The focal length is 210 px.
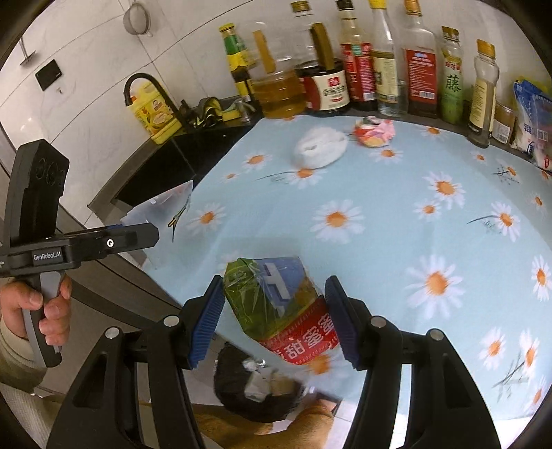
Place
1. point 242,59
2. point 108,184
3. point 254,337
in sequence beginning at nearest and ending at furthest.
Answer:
point 254,337
point 242,59
point 108,184

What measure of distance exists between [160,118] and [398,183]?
2.463ft

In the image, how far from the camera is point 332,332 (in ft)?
0.354

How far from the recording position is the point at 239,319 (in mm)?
103

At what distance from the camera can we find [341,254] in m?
0.207

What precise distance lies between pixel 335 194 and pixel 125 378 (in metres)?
0.263

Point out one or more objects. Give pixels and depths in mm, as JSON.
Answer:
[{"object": "black trash bin", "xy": [255, 387], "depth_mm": 467}]

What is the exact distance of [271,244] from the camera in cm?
24.1

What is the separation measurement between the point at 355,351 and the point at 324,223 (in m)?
0.179

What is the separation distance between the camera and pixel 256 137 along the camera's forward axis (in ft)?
1.345

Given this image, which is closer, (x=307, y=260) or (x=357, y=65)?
(x=307, y=260)

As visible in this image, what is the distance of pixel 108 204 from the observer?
0.535 m

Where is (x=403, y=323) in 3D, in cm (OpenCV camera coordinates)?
(11.3, 8.2, 14.6)

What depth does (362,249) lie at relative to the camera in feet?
0.660

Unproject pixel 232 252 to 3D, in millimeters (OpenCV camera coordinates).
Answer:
(-50, 28, 252)

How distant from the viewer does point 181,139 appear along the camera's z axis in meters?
0.638

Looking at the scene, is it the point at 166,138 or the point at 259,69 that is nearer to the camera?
the point at 259,69

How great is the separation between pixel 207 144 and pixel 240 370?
0.693 metres
